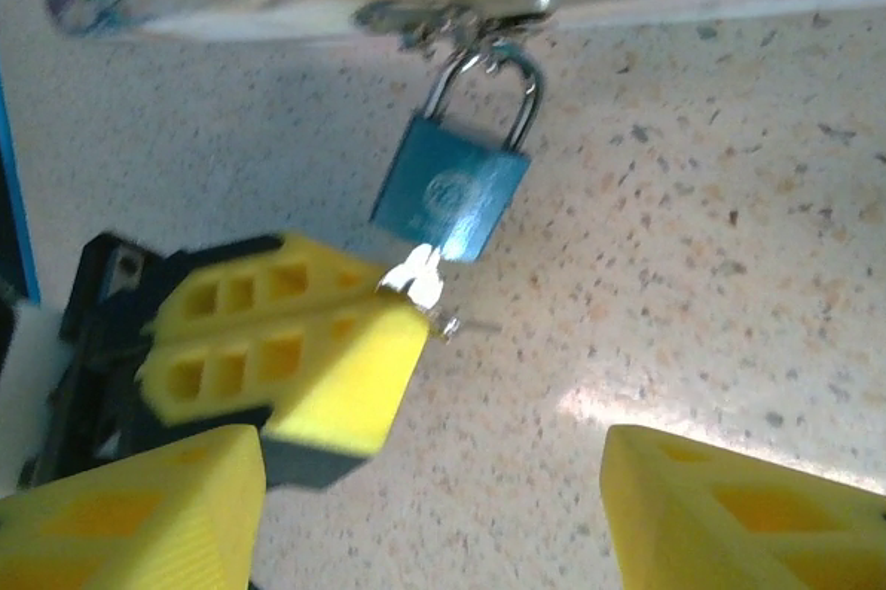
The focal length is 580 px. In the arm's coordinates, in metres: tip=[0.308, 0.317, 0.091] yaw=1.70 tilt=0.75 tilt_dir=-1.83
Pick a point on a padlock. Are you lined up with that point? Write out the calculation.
Padlock: pixel (452, 182)
Where the gripper would land if lowered vertically: (632, 322)
Error right in the image ≈ -0.009 m
Error up in the image ≈ 0.041 m
Image right, in the arm's axes = (cos(yaw), sin(yaw)) = (cos(1.70), sin(1.70)) = (-0.129, 0.992)
Image up, in the arm's axes = (-sin(yaw), cos(yaw)) = (-0.992, -0.129)
Move = error right × image right + error up × image up = -0.009 × (-0.129, 0.992) + 0.041 × (-0.992, -0.129) = (-0.040, -0.014) m
Goal = tip + move = (0.308, 0.317) + (-0.040, -0.014) = (0.268, 0.303) m
Length of the move = √((-0.040)² + (-0.014)²) = 0.042 m
Lined up (within 0.02 m)? 0.042 ≥ 0.02, so no
